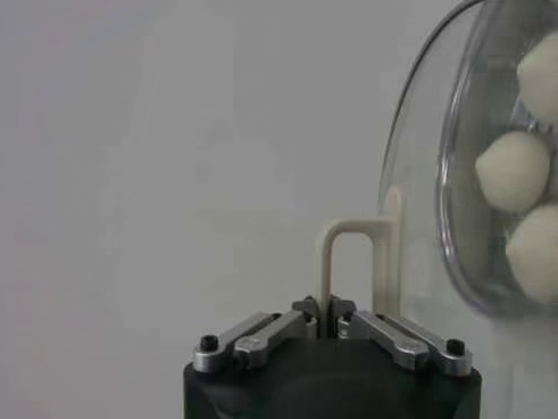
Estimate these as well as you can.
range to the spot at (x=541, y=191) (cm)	29.7
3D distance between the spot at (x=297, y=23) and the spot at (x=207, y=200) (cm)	32.0
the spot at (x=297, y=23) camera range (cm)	60.4
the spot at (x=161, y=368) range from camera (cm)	57.4
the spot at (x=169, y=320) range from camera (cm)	57.9
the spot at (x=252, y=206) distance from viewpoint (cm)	58.8
